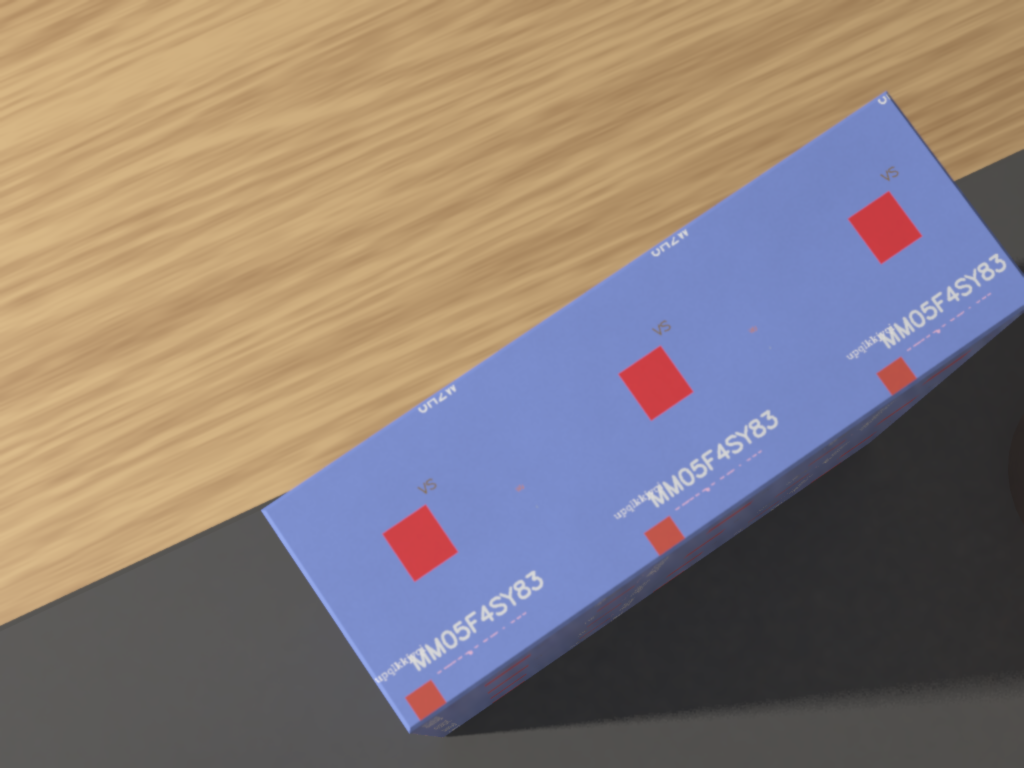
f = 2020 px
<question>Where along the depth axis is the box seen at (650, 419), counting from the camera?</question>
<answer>Around 412 millimeters.</answer>
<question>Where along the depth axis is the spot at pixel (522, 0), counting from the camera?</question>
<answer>Around 1531 millimeters.</answer>
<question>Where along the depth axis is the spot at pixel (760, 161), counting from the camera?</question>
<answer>Around 1509 millimeters.</answer>
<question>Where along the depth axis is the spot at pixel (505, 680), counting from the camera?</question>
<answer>Around 482 millimeters.</answer>
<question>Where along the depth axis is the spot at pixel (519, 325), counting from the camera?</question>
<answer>Around 1487 millimeters.</answer>
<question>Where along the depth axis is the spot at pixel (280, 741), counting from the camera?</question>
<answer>Around 601 millimeters.</answer>
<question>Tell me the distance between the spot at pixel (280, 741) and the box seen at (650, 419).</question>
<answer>Around 235 millimeters.</answer>
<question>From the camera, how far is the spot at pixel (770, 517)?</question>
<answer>Around 613 millimeters.</answer>
